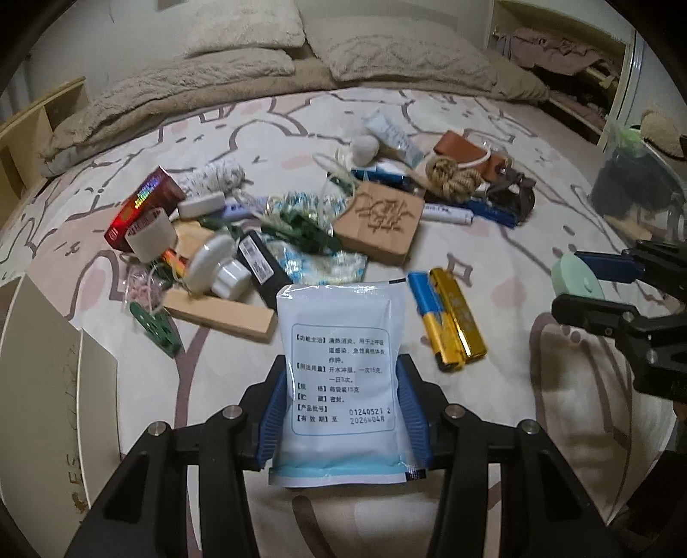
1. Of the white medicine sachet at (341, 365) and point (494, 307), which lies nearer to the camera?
Closer: the white medicine sachet at (341, 365)
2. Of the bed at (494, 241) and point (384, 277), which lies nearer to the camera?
Closer: point (384, 277)
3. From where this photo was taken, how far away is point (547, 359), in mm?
It's roughly 160 millimetres from the lens.
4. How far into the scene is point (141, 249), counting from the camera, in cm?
The depth is 17.2 centimetres.
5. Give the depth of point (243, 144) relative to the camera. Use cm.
Looks like 33.8 centimetres.
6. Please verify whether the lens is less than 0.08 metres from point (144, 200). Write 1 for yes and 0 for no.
0
